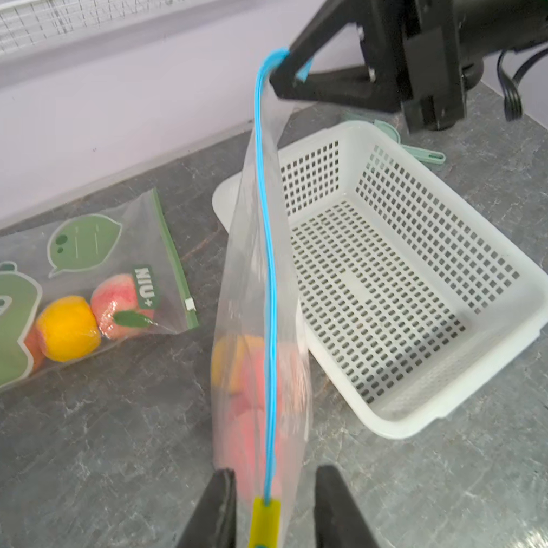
Please report the distance between the fingertips and the bag at (34,298). Tell me briefly.

The bag at (34,298) sits 44.0 cm from the gripper's fingertips.

Relative to the hand, does the yellow fruit at (66,325) fall on the left or right? Answer in a sentence.

With respect to the fingers, the yellow fruit at (66,325) is located on the left.

What is the depth gap between the gripper fingertips and the yellow fruit at (66,325), along the approach direction only? Answer in a sentence.

The forward offset of the yellow fruit at (66,325) from the gripper's fingertips along the approach axis is 29.4 cm.

